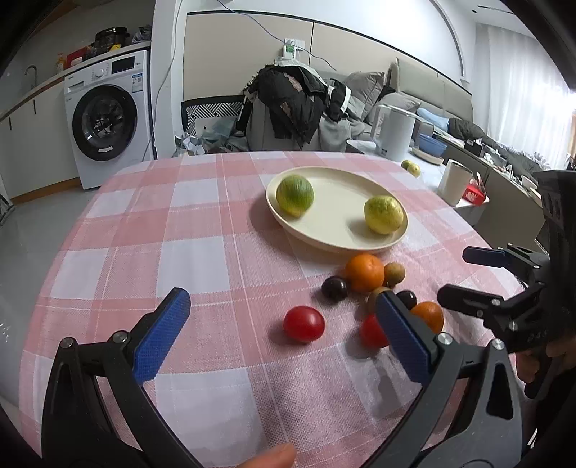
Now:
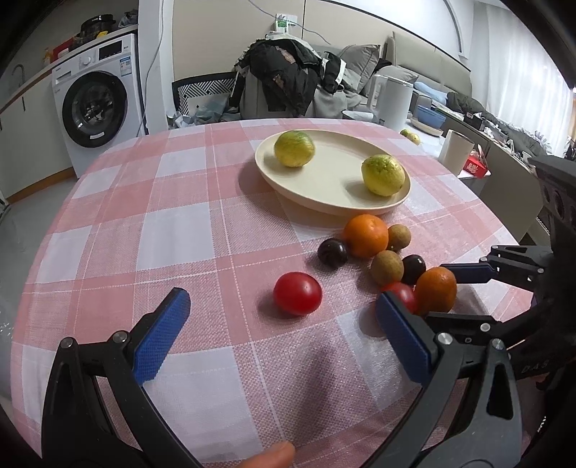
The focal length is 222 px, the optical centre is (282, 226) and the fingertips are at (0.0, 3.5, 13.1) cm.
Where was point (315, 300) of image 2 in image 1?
[319, 329]
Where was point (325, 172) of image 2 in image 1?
[330, 211]
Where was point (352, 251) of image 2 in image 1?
[352, 287]
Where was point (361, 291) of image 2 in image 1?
[359, 322]
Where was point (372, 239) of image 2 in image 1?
[369, 278]
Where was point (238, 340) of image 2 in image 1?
[252, 362]
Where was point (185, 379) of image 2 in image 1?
[205, 393]
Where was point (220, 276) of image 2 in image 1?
[235, 306]
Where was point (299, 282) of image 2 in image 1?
[305, 314]
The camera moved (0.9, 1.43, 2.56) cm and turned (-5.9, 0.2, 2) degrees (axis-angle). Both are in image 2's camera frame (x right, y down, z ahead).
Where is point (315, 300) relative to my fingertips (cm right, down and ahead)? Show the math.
In image 1: (319, 329)
Lens distortion: small
Corrected for the turn = (319, 329) rotated by (5.9, -0.2, -2) degrees = (320, 301)
Shift in x = 320 - 315 = 5 px, too small to triangulate
Estimated depth ≈ 14.2 cm
Right of the camera ≈ 2.3 cm
Down from the camera ≈ 5.0 cm
Offset = (right, down, depth) - fingertips = (2.3, 5.0, 14.2) - (0.0, 3.5, 13.1) = (2.3, 1.5, 1.1) cm
Between the fingers? maybe
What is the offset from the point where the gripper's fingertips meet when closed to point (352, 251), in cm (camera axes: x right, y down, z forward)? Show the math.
In image 1: (352, 287)
Lens distortion: too large to triangulate
Estimated depth ≈ 18.8 cm
Right of the camera ≈ 6.2 cm
Down from the camera ≈ 2.2 cm
Offset = (right, down, depth) - fingertips = (6.2, 2.2, 18.8) - (0.0, 3.5, 13.1) = (6.2, -1.3, 5.7) cm
Between the fingers? no
